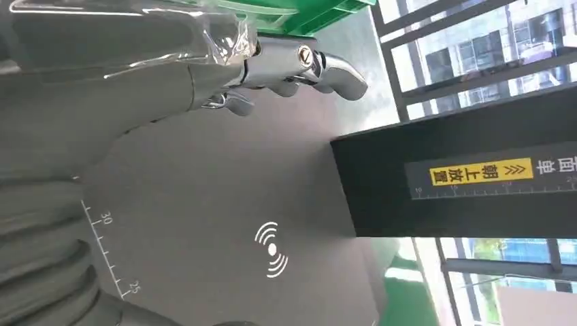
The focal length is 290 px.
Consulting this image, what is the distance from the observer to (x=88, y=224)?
0.169 metres

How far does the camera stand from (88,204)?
0.171 metres
